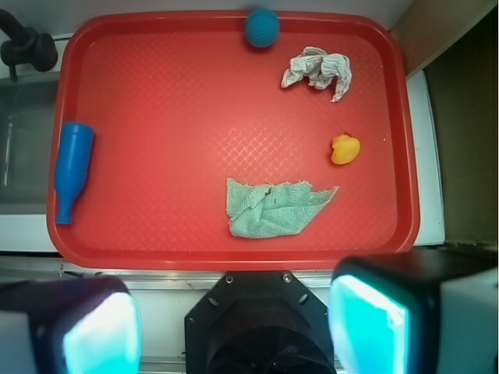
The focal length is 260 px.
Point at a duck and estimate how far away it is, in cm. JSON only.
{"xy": [345, 149], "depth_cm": 27.1}
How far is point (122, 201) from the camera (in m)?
0.280
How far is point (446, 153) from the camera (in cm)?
29.2
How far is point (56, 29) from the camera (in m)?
0.300
